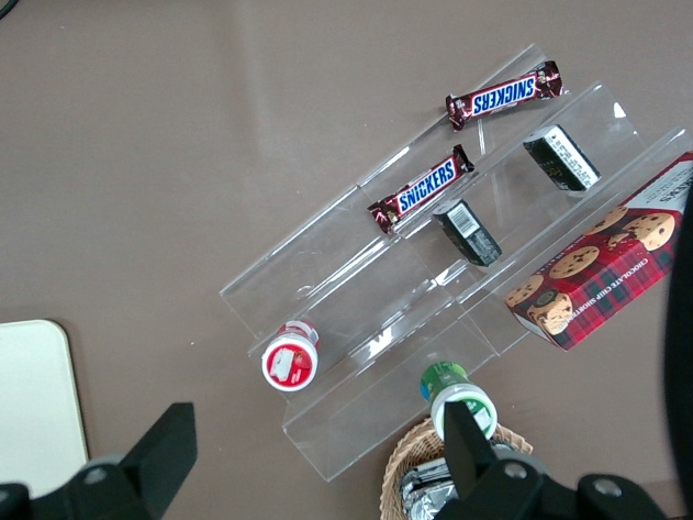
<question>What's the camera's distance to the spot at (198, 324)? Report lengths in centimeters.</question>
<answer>60 cm</answer>
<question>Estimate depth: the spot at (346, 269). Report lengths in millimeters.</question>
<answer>586 mm</answer>
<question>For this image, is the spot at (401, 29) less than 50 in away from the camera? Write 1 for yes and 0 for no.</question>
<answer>1</answer>
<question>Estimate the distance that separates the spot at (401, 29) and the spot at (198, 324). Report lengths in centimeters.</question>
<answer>47 cm</answer>
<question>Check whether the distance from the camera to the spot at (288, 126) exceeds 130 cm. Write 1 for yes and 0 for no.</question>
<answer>0</answer>
